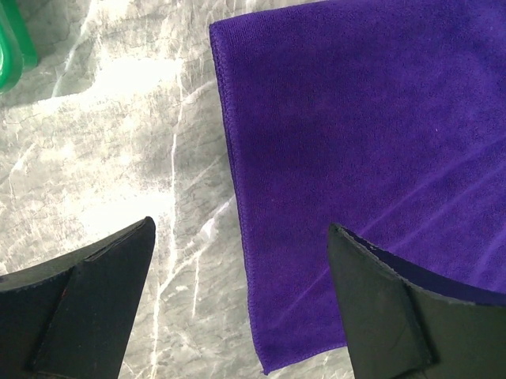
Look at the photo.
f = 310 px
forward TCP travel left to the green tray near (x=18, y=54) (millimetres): 64
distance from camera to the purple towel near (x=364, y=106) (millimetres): 219
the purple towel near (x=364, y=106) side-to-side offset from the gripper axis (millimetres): right: 85
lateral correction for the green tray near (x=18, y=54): left
